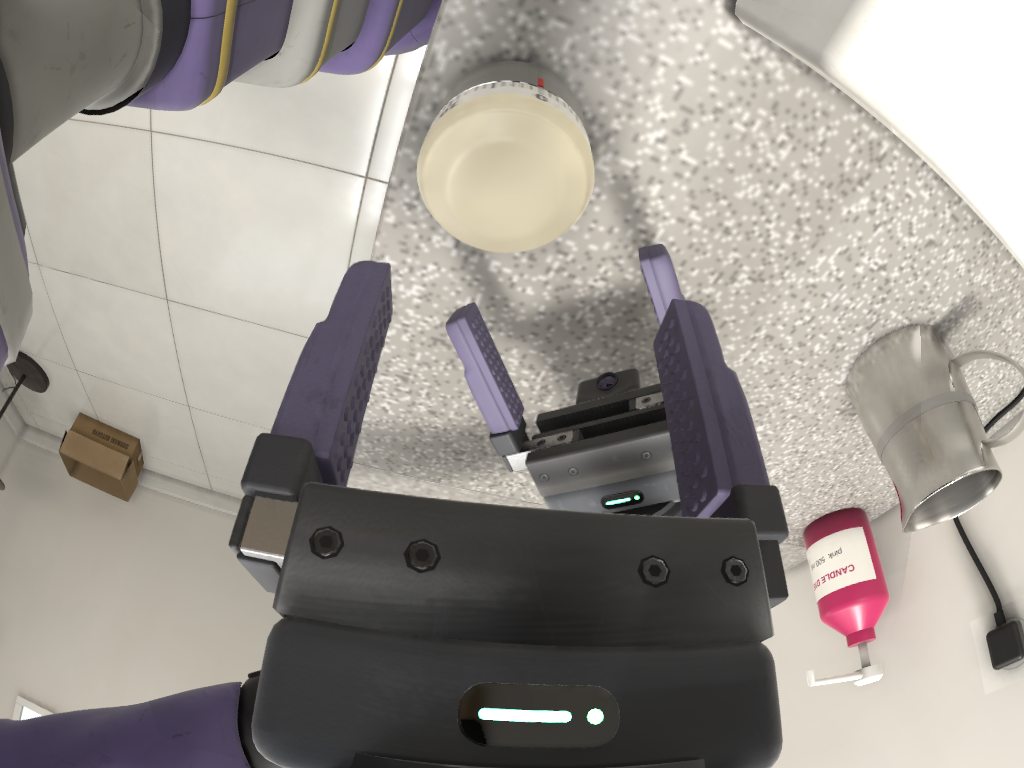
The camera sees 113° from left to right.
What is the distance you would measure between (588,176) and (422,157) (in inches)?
2.21

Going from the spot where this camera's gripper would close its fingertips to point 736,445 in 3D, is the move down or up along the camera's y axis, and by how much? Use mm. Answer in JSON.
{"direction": "down", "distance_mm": 32}

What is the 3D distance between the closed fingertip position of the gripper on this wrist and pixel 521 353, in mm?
183

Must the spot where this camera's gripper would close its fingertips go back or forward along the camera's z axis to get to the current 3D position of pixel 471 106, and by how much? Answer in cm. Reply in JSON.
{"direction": "forward", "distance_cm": 2.0}

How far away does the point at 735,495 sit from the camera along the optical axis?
88 mm

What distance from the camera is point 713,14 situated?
0.523 ft

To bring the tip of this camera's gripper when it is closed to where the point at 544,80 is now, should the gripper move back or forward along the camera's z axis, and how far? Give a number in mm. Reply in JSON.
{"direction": "forward", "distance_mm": 40}

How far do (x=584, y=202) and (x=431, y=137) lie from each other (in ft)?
0.18

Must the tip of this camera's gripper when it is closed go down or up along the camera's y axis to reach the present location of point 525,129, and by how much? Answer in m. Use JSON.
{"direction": "up", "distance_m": 0.059}

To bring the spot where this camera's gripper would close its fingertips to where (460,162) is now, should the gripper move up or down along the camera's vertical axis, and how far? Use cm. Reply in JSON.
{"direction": "up", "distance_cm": 5.1}

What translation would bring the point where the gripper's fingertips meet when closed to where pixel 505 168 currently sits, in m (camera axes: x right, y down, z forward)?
(-0.007, -0.049, 0.029)

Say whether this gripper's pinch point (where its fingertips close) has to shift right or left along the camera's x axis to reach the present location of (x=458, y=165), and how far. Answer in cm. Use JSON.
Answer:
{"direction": "left", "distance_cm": 2.2}

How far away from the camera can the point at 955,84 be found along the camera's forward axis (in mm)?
102

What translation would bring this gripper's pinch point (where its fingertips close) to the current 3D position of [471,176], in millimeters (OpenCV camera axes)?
(-18, -47, 32)

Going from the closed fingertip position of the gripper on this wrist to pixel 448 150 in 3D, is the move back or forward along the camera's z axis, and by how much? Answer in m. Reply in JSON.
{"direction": "forward", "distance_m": 0.027}

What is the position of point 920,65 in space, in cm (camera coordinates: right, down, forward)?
(12.2, -9.5, 10.1)

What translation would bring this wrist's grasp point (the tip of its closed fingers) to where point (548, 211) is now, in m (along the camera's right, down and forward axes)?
(0.008, -0.038, 0.041)

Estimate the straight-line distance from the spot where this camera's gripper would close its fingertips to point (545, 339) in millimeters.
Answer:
174

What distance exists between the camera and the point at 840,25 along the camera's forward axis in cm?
10.3

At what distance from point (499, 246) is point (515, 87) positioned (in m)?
0.06
